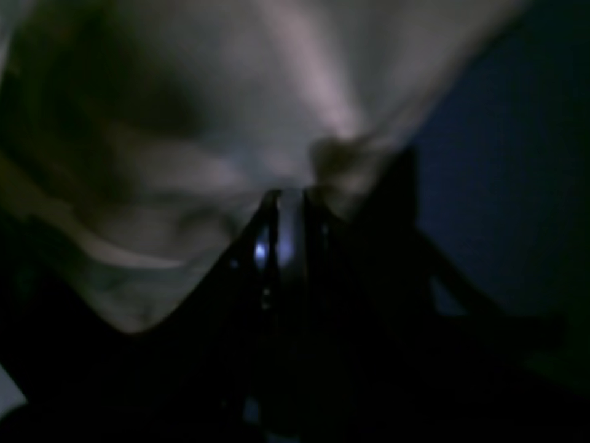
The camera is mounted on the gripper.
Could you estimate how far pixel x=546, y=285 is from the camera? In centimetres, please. About 10.6 centimetres
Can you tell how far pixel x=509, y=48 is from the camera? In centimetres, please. About 11.4 centimetres
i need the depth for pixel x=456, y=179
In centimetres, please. About 11.2 centimetres
